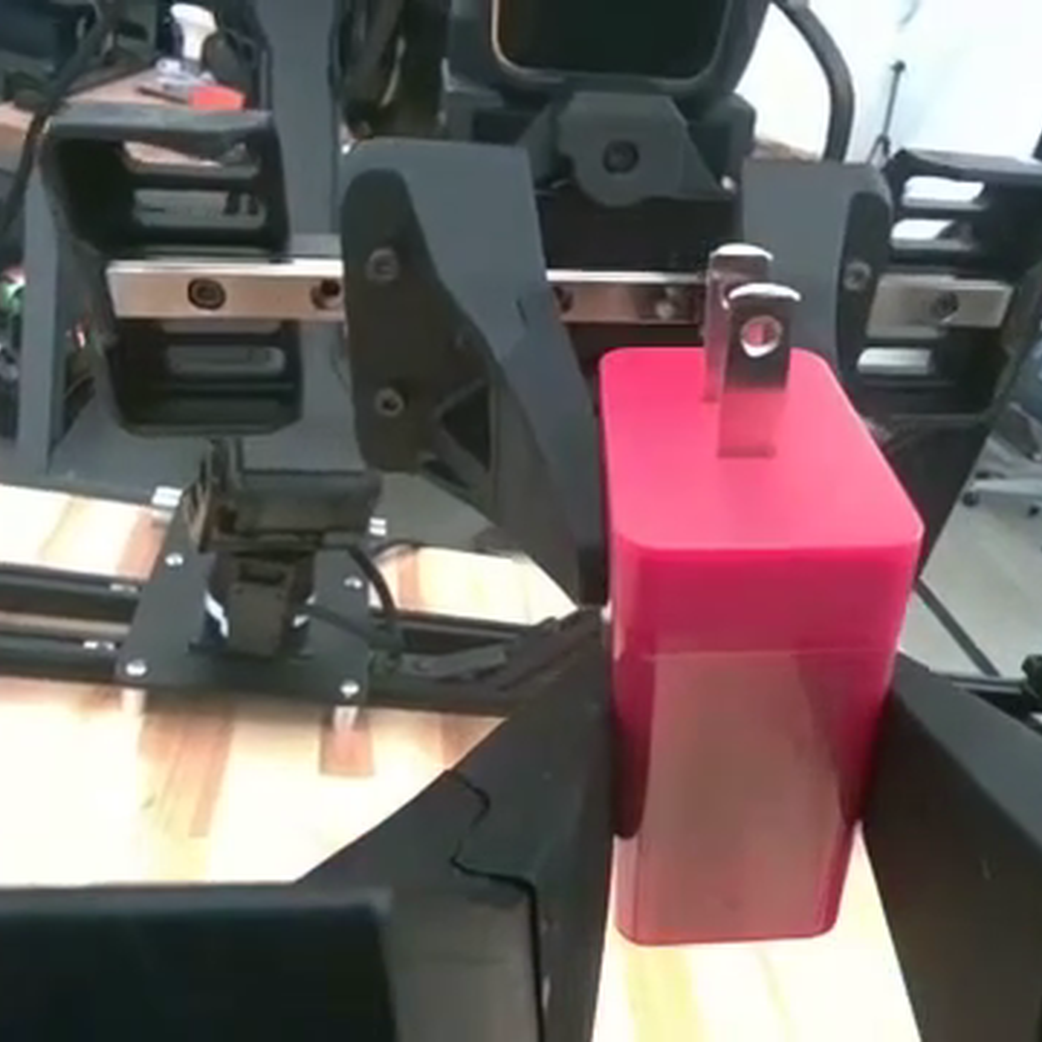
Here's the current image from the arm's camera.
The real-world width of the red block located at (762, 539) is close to 26 mm.
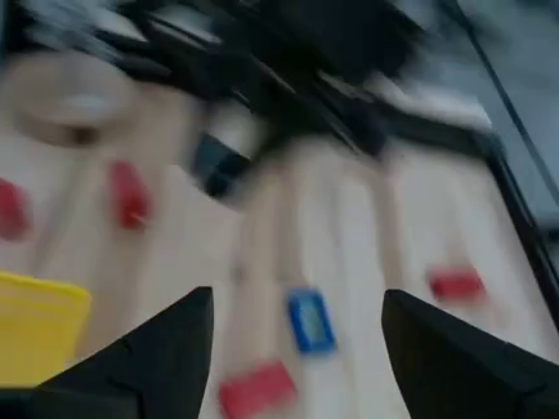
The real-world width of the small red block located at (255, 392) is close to 33 mm.
